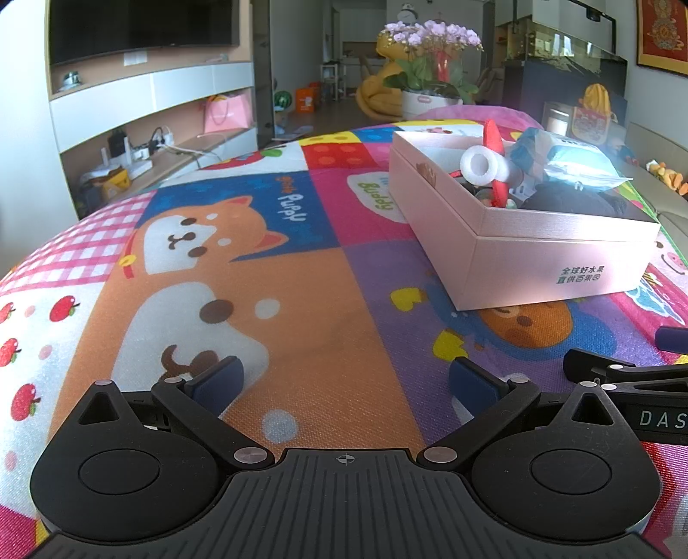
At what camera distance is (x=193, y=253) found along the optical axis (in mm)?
236

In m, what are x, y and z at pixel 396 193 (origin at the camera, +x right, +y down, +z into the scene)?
(0.049, -0.086, 0.296)

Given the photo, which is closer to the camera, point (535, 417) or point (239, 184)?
point (535, 417)

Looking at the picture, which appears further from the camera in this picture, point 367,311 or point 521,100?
point 521,100

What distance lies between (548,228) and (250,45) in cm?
243.8

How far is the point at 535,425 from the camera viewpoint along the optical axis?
0.262 feet

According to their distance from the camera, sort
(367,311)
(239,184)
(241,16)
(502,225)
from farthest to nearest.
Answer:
(241,16) > (239,184) > (367,311) > (502,225)

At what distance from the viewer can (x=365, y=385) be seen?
5.75 inches

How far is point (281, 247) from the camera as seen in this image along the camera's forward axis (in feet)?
0.792

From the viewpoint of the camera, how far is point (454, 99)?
1.009m

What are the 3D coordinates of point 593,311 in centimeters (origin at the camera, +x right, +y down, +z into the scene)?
(18.1, 2.0, 18.2)

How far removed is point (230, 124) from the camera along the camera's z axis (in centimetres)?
190.0

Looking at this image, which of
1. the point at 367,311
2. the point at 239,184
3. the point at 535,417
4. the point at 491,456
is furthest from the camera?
the point at 239,184

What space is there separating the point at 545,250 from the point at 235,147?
2.075 metres

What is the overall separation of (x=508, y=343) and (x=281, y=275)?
0.150 meters

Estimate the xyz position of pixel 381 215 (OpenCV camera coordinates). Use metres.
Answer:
(0.033, -0.062, 0.284)

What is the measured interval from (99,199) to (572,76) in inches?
111.65

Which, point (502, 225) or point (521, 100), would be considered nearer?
point (502, 225)

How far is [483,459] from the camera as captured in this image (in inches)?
2.19

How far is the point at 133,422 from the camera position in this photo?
6.2 cm

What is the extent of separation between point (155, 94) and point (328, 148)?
1217 millimetres

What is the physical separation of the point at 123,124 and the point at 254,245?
1.246 m

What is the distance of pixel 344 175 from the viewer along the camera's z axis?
14.43 inches
